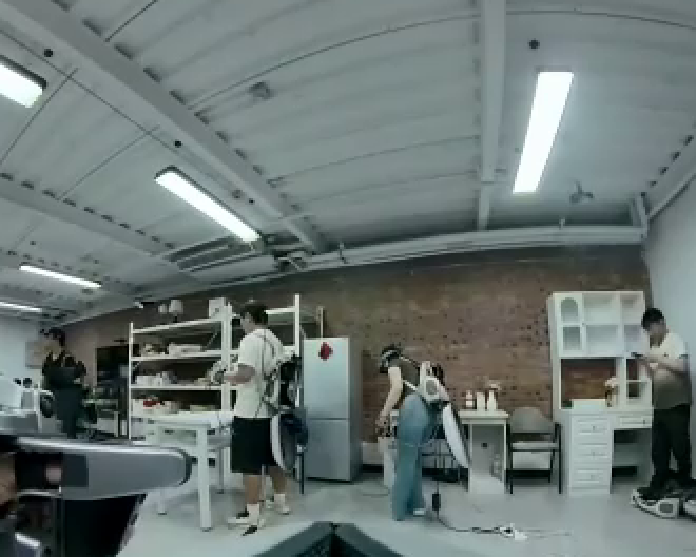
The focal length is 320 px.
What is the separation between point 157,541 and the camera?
4.541ft

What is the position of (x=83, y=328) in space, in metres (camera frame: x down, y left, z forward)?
(0.683, 5.242, 5.237)

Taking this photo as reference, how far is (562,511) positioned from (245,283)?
449.6 centimetres

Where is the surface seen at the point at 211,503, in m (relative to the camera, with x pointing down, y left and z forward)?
(1.839, 1.178, 2.117)

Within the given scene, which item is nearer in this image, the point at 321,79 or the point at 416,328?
the point at 321,79

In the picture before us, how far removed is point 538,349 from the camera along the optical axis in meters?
3.077

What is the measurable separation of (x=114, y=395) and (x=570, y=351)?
6.497 metres

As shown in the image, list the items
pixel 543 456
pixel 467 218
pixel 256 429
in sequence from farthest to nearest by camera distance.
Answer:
pixel 467 218 > pixel 543 456 > pixel 256 429

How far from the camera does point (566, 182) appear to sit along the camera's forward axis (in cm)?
283.6

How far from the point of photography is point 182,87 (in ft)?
6.371

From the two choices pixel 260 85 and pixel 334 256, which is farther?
pixel 334 256

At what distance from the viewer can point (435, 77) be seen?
1.990 m

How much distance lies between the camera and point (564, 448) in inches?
89.23

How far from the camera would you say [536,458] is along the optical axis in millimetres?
2635

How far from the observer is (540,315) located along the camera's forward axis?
10.457 ft

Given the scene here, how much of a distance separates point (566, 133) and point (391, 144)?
1.384 m

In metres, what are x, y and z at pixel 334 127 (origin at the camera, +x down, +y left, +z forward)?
(-1.147, 0.098, 2.441)

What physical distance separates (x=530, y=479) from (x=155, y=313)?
559.0cm

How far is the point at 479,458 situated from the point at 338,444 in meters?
1.446

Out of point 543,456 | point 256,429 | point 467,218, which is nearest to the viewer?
point 256,429

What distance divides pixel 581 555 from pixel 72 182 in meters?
4.875

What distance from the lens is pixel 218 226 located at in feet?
12.310
